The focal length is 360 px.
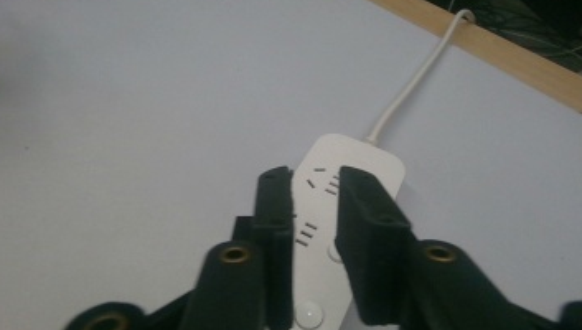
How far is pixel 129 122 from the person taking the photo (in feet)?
1.014

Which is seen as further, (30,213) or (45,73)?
(45,73)

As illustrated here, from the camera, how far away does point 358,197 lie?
0.282 feet

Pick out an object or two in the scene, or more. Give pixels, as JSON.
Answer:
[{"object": "power strip", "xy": [363, 160]}]

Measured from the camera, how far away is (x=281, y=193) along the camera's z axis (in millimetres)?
90

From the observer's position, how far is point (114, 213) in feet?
0.822

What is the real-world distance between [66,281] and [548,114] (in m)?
0.420

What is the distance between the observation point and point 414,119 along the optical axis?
0.330m

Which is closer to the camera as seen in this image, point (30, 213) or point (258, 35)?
point (30, 213)

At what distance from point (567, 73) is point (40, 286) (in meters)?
0.540

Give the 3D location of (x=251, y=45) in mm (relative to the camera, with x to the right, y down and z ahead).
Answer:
(-44, -131, 394)

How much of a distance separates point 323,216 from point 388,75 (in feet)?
0.680

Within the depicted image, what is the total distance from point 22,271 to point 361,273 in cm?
23.8

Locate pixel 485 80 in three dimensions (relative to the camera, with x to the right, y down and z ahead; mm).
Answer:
(197, -86, 373)

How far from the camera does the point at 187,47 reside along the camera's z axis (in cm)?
38.8

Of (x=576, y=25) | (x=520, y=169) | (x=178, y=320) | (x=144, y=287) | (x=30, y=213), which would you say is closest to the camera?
(x=178, y=320)

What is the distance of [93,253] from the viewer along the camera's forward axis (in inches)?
9.06

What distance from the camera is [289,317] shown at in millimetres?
79
